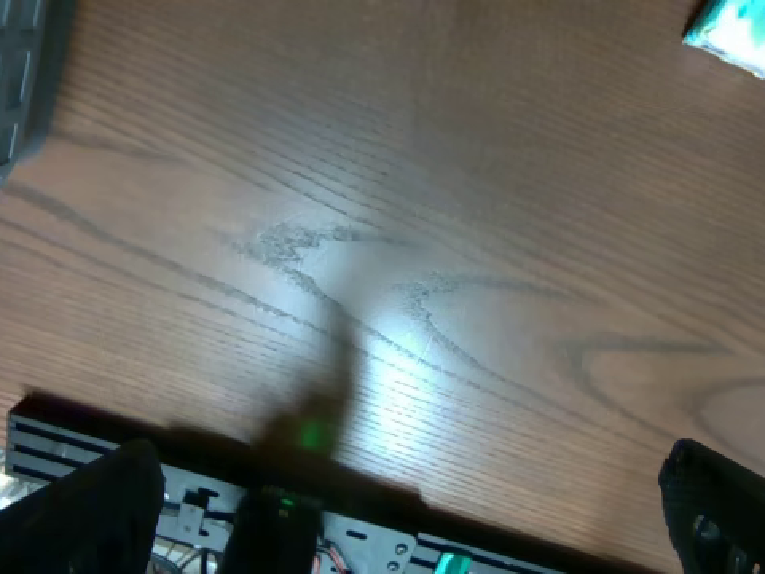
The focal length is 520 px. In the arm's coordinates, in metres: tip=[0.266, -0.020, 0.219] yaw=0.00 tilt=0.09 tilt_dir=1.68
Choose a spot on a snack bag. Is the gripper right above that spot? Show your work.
Snack bag: at (759, 32)
Going straight down, the gripper lands at: (410, 205)
Offset right in the picture ≈ 0.164 m
Offset up in the picture ≈ 0.094 m
Picture right, in the arm's axes = (cos(yaw), sin(yaw)) = (cos(0.00), sin(0.00)) = (1.000, 0.000)
Picture up, in the arm's axes = (-sin(yaw), cos(yaw)) = (0.000, 1.000)
Move = offset right * picture right + offset up * picture up = 0.164 * (1.000, 0.000) + 0.094 * (0.000, 1.000) = (0.164, 0.094) m
Goal = tip + move = (0.266, -0.020) + (0.164, 0.094) = (0.430, 0.074) m
Length of the move = sqrt(0.164^2 + 0.094^2) = 0.189 m
Lined up (within 0.02 m)? 0.189 >= 0.02, so no
